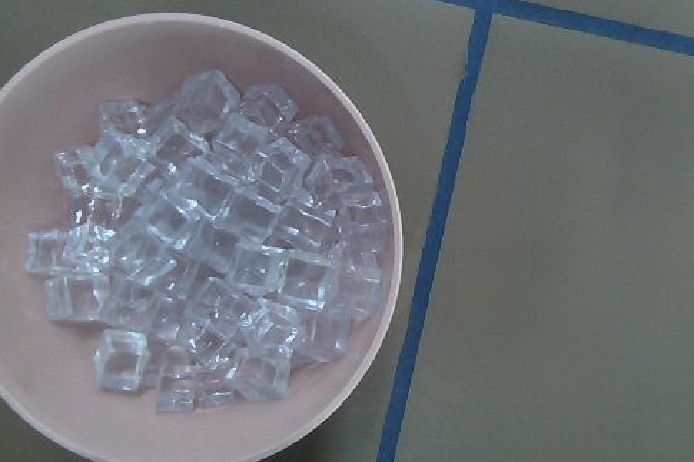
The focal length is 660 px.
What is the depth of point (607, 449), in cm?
38.7
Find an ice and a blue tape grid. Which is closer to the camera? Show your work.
Ice: at (122, 355), depth ≈ 34.0 cm
Blue tape grid: at (484, 0), depth ≈ 37.9 cm
Depths: 34.0 < 37.9
Answer: ice
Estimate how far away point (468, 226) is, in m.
0.383
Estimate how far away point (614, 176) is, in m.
0.382
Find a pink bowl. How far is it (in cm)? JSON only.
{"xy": [138, 57], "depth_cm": 31.2}
